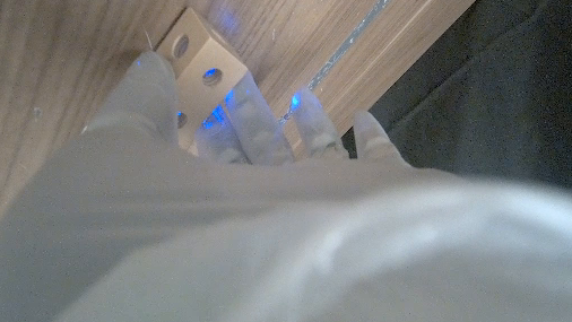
**Tell me whether the spot at pixel x=508, y=112 is closer to the camera than the spot at pixel x=97, y=33. (Y/N)**
N.

**I'd like the distance from the camera to the spot at pixel x=20, y=25. I need it in cm. Digits only.**
10

**How long would a straight line from the spot at pixel x=508, y=112 to the spot at pixel x=98, y=59 be in cm? Digits only.**
54

**What's the distance from my viewpoint to the spot at pixel x=396, y=99 in cm? Digits only.**
49

**depth of the spot at pixel x=98, y=59
I need it in cm. Digits only.**
12

**depth from camera for the spot at pixel x=45, y=118
I need it in cm. Digits only.**
13

**Kindly provide the distance between the spot at pixel x=396, y=99 and the spot at pixel x=62, y=142. I need it in cm. Digits only.**
50

